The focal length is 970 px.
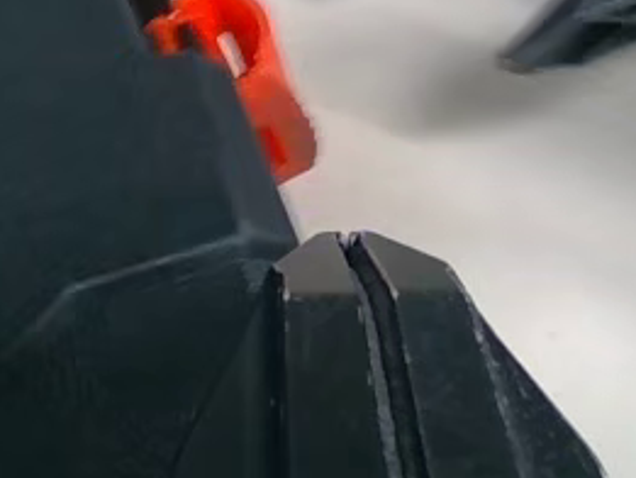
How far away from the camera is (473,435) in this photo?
2.61 inches

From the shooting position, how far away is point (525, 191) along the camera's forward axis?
21.6cm

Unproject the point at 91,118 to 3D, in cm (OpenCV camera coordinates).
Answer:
(-3.1, -1.6, 12.8)

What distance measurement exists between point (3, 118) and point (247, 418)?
0.08 meters

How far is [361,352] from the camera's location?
71mm

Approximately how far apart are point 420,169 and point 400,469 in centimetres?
15.7

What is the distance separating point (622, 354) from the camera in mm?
197

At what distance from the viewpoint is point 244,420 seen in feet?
0.22

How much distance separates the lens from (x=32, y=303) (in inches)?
4.36

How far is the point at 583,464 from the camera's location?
68 mm

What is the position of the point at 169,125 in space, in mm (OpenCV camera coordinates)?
(-20, -15, 128)

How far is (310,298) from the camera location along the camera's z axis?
0.261ft

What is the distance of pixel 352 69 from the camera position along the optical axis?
0.23 meters

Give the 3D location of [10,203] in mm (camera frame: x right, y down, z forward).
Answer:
(-39, -4, 119)
